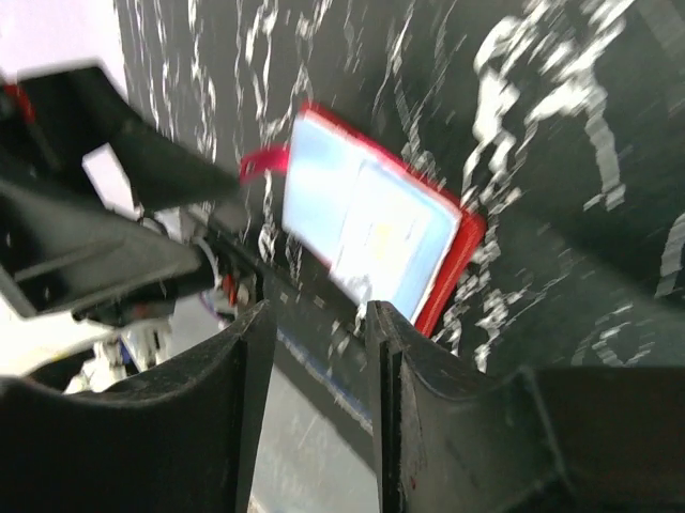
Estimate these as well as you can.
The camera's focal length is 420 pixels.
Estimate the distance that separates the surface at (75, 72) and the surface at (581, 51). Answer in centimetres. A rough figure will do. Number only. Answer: 27
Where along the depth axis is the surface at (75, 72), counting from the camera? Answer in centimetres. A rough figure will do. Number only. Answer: 25
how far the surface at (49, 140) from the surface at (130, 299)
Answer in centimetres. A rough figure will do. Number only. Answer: 21
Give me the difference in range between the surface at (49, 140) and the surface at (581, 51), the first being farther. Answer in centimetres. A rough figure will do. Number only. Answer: 7
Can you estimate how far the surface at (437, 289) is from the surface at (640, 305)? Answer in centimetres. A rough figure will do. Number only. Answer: 9
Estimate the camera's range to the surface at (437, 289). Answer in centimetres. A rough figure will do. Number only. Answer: 23
